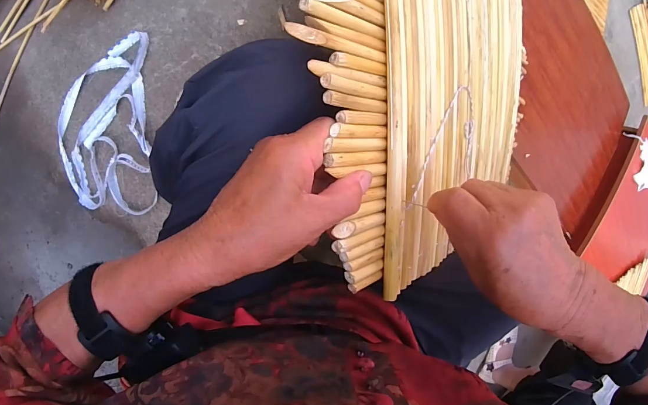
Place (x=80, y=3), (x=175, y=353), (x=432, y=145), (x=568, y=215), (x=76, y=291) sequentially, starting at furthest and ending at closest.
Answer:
(x=568, y=215)
(x=80, y=3)
(x=432, y=145)
(x=175, y=353)
(x=76, y=291)

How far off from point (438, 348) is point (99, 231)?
2.029 ft

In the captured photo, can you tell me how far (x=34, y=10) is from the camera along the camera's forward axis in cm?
41.7

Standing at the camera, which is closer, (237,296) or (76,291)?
(76,291)

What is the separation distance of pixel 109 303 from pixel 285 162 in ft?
0.459

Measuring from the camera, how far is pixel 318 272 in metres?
0.332

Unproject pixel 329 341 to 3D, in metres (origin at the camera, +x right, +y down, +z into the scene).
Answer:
(0.005, 0.102, 0.250)

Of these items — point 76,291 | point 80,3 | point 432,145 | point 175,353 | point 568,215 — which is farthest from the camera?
point 568,215

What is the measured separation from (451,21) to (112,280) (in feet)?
1.171

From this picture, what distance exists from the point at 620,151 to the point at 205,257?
3.356 ft

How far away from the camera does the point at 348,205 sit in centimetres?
21.1

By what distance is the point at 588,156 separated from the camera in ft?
2.268

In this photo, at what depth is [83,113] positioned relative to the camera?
20.62 inches

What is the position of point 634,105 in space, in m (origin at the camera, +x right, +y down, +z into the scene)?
(1.298, -0.372, 1.039)

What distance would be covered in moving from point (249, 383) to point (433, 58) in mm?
278

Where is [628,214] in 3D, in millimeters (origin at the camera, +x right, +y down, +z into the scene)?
(846, 50, 734)

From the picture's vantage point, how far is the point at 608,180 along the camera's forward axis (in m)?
0.718

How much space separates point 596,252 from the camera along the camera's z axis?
0.709m

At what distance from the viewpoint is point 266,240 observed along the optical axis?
0.194m

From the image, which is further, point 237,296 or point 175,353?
point 237,296

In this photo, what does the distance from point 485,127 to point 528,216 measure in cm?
25.2

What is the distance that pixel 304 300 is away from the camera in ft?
1.039

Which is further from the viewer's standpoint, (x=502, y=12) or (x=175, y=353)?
(x=502, y=12)
